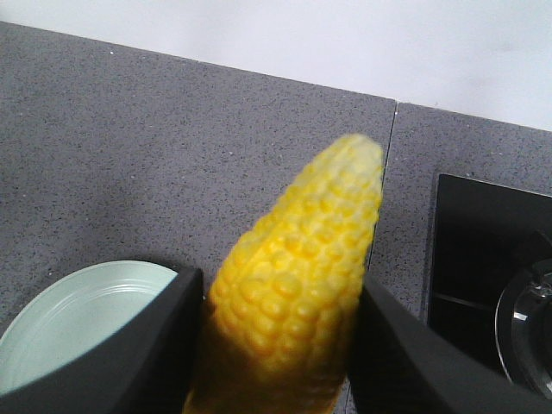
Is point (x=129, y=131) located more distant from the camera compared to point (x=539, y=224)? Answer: Yep.
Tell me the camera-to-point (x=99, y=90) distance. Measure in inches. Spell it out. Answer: Twenty-three inches.
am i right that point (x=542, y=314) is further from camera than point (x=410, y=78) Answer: Nope.
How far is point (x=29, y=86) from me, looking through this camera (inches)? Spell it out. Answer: Twenty-three inches.
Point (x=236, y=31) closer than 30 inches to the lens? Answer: Yep.
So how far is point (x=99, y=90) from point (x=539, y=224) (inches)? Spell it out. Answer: Twenty-two inches.
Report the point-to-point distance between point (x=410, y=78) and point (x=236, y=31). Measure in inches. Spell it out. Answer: Nine inches.
